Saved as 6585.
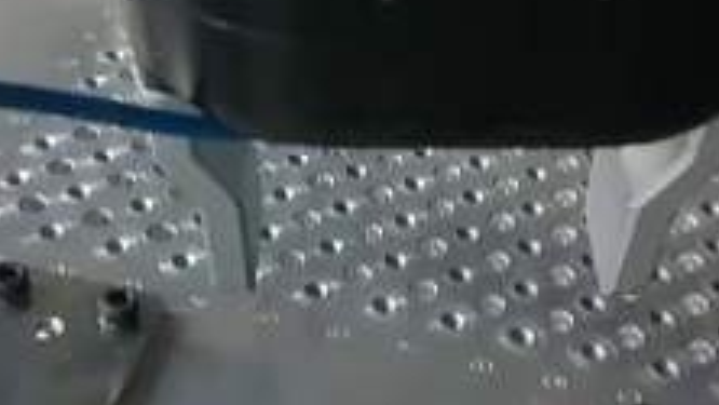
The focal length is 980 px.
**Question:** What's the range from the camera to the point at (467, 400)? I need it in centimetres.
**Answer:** 25.7 centimeters.

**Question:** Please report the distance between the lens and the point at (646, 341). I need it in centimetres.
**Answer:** 28.2 centimeters.

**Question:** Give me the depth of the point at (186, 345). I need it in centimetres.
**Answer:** 26.0 centimeters.

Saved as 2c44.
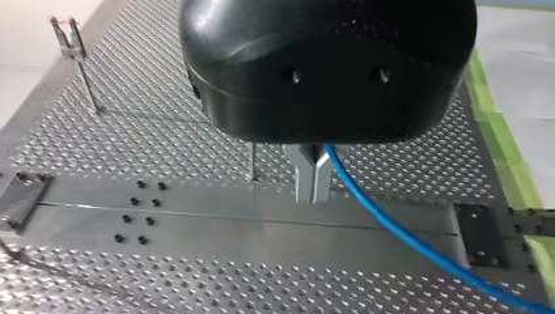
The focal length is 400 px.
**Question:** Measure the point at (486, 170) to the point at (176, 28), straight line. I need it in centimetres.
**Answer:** 67.5 centimeters.

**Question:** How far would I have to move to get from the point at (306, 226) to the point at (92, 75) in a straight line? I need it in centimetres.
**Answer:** 50.6 centimeters.

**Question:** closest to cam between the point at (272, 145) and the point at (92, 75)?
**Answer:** The point at (272, 145).

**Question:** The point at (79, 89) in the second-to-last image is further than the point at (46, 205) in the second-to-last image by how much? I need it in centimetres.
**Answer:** 5.1 centimeters.

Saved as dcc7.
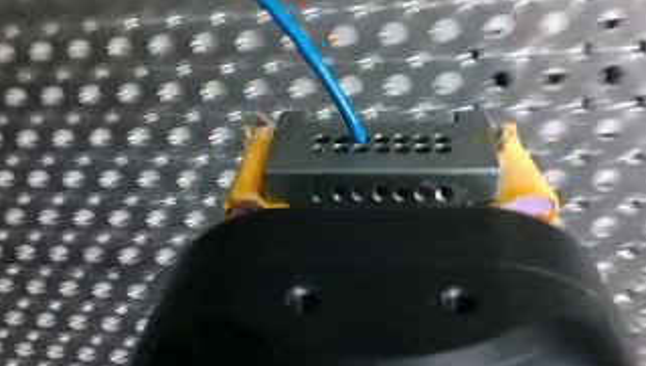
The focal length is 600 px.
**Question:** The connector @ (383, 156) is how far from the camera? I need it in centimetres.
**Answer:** 12.5 centimeters.

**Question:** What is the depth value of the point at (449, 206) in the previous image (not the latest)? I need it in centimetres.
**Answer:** 56.9 centimeters.

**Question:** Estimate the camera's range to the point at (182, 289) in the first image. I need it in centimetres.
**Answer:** 27.6 centimeters.

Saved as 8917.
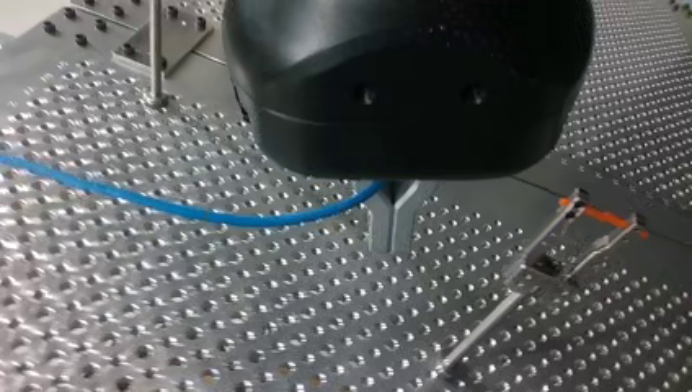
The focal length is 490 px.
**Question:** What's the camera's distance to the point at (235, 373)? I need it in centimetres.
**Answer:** 28.9 centimeters.

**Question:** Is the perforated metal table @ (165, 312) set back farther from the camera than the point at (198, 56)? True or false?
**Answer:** False.

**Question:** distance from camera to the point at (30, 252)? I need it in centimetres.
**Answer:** 30.3 centimeters.

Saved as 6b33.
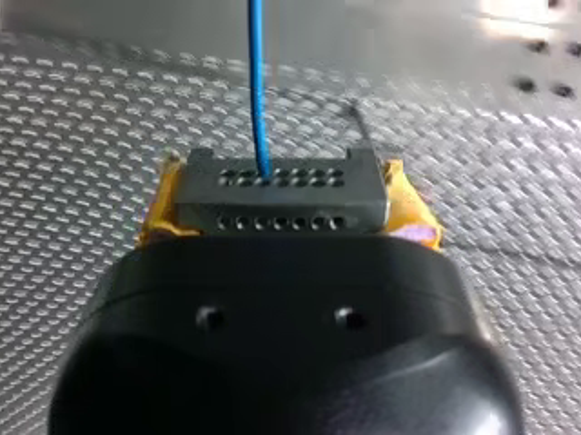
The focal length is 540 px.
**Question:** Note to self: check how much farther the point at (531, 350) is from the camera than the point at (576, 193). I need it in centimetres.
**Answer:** 7.7 centimeters.

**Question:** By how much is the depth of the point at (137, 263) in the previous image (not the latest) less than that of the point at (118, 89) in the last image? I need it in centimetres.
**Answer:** 11.8 centimeters.

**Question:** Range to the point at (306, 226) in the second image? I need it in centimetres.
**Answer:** 53.6 centimeters.

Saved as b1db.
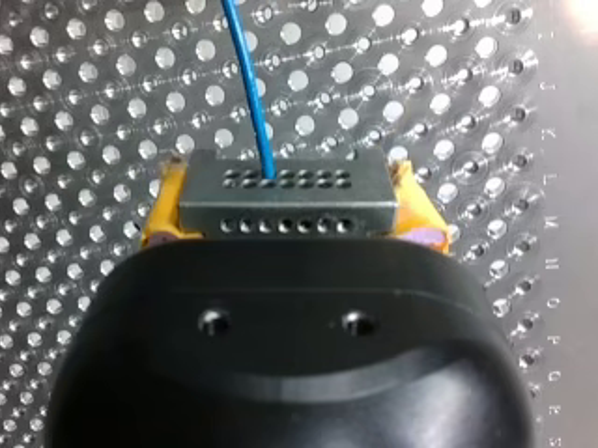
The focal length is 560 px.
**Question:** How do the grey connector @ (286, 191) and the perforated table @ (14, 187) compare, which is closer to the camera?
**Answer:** The grey connector.

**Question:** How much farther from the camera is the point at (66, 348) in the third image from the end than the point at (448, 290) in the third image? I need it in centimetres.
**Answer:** 19.7 centimeters.

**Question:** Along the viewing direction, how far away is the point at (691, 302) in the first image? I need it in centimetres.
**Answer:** 29.9 centimeters.

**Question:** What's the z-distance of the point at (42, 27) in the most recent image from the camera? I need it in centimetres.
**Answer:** 26.3 centimeters.

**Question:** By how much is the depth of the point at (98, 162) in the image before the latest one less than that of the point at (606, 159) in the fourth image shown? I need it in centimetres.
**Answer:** 8.4 centimeters.

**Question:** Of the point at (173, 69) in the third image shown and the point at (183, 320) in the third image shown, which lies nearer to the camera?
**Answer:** The point at (183, 320) in the third image shown.

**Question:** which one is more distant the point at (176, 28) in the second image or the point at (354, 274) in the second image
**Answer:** The point at (176, 28) in the second image.

